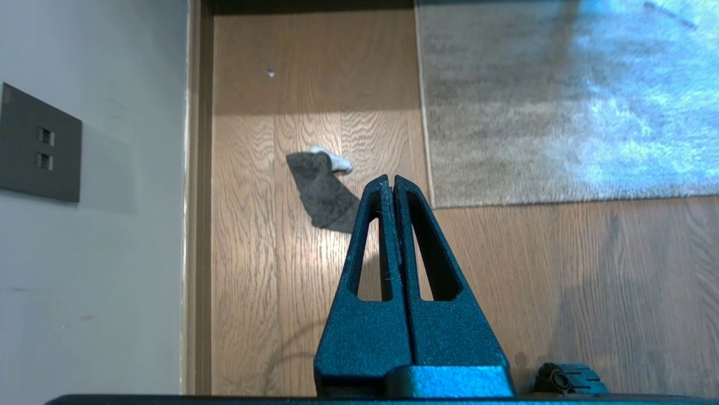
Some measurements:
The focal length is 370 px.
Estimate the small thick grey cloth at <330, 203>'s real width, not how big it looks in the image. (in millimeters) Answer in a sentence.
The physical width of the small thick grey cloth at <330, 203> comes out to 73 millimeters.

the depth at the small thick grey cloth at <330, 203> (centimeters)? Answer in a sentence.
From the viewpoint of this photo, the small thick grey cloth at <330, 203> is 61.9 centimeters away.

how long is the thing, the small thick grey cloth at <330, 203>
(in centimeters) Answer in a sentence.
The estimated length of the small thick grey cloth at <330, 203> is 15.4 centimeters.

